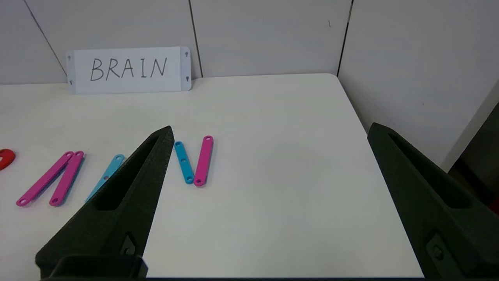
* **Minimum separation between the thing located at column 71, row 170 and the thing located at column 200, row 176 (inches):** 8.8
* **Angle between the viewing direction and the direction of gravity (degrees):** 48
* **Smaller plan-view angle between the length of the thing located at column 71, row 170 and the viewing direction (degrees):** 5
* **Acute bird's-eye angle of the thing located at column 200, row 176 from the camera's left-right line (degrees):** 89
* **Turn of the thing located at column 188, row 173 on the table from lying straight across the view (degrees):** 66
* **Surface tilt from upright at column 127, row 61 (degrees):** 35
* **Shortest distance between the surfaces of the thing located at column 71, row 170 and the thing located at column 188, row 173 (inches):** 7.1
